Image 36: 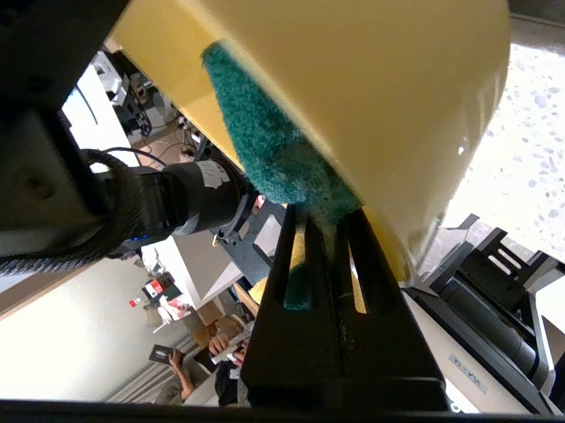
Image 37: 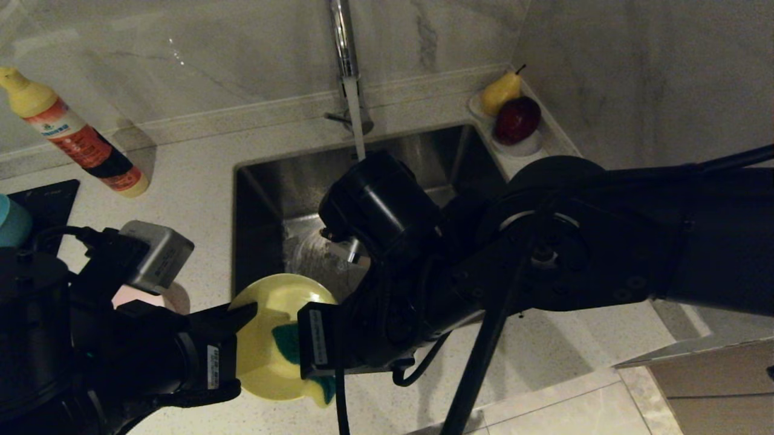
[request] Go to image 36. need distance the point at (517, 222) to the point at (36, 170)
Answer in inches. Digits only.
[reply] 8.4
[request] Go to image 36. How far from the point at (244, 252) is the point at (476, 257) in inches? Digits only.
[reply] 18.7
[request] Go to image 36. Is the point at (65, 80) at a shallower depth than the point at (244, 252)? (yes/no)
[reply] Yes
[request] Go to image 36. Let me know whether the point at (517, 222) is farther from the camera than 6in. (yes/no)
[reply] Yes
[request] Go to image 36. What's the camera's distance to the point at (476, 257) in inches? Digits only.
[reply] 28.3
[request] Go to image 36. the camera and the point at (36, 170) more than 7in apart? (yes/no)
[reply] No
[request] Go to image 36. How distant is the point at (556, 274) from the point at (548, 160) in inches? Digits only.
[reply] 36.9
